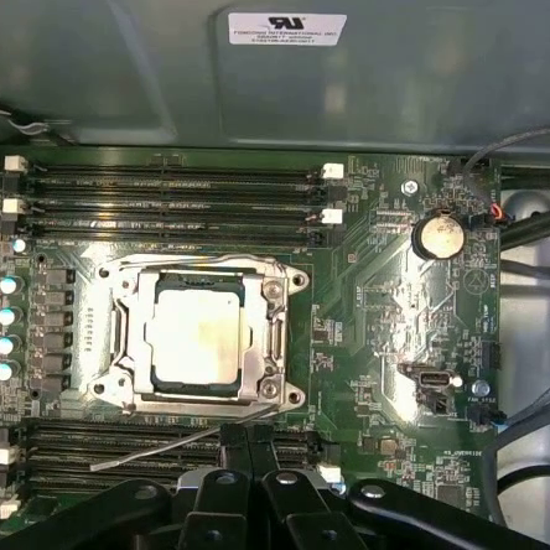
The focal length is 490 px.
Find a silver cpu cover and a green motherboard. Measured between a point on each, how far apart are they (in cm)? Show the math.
Silver cpu cover: pixel (200, 321), depth: about 22.9 cm
Green motherboard: pixel (395, 302), depth: about 23.4 cm
Gap across the image: about 9.4 cm
Depth gap = 23.4 - 22.9 = 0.5 cm
Distance = sqrt(gap across the image^2 + depth gap^2) = sqrt(9.4^2 + 0.5^2) = 9.4 cm
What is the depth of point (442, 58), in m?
0.143
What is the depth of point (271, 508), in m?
0.105
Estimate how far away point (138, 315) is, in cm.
23.2
